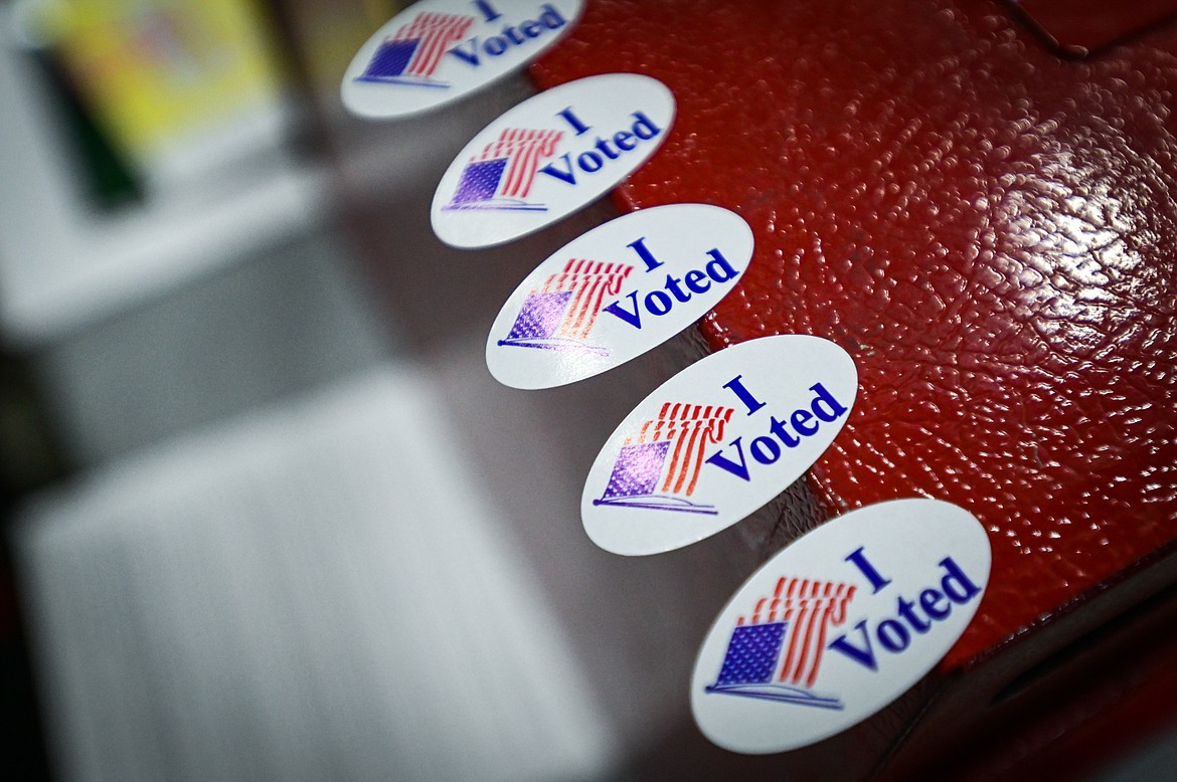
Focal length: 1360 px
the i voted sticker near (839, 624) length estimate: 4.8 cm
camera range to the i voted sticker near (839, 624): 18.9 cm
